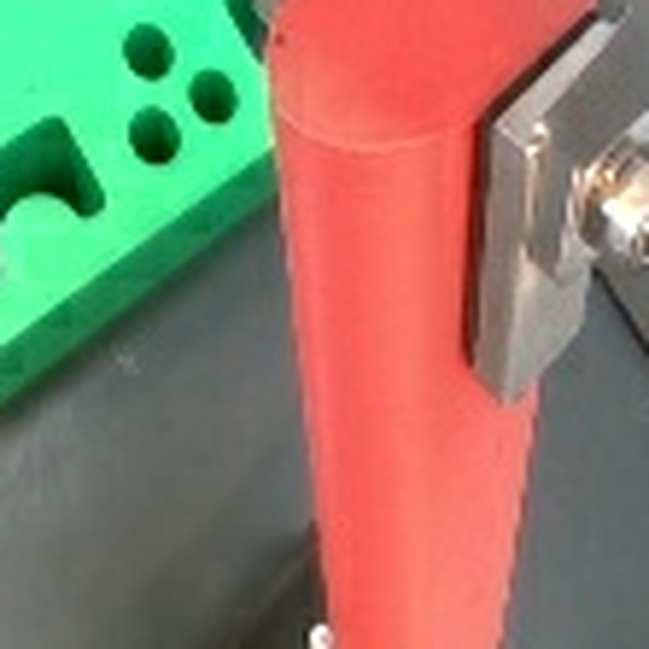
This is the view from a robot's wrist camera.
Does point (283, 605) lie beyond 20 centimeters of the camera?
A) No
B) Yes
B
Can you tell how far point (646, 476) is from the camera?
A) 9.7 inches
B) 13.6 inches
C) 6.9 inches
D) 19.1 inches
D
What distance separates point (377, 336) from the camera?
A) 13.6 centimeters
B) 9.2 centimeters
A
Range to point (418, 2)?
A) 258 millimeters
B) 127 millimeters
B
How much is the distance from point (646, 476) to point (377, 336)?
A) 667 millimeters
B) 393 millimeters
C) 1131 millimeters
B
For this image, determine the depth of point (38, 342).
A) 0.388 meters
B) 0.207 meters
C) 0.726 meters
A
